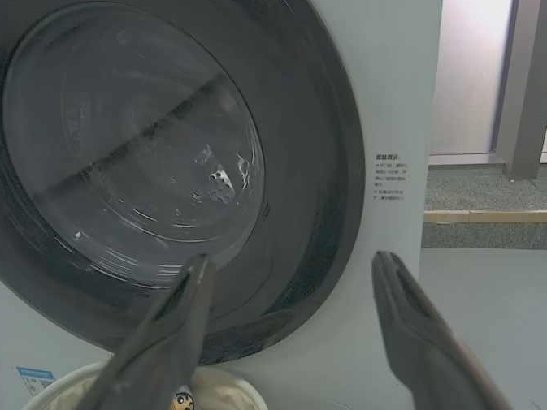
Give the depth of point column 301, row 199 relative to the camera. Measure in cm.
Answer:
38.2cm
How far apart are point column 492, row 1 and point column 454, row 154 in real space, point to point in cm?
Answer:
49.4cm
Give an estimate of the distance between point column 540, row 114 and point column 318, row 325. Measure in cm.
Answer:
107.8cm
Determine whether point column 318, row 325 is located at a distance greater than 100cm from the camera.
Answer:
no
